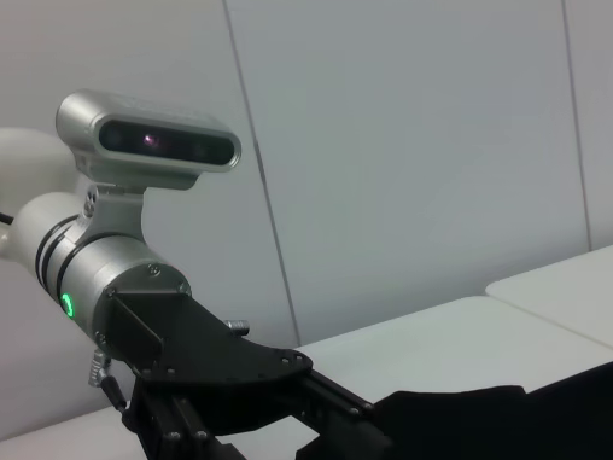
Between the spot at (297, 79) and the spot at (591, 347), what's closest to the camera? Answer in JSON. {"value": "spot at (591, 347)"}
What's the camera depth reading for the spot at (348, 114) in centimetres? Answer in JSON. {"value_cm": 82.8}
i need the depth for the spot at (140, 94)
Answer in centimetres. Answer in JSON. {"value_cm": 76.6}
